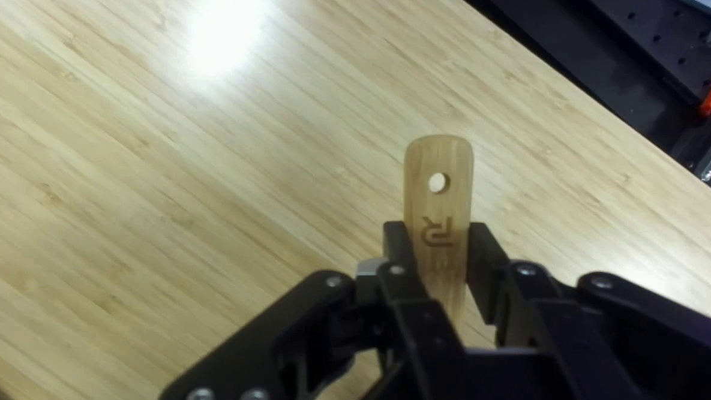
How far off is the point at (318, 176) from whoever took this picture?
22.9 cm.
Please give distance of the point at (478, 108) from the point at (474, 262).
10.8 cm.
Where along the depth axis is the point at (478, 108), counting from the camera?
23.6 cm.
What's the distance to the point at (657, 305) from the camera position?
10.9 cm.
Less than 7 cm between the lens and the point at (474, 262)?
No.
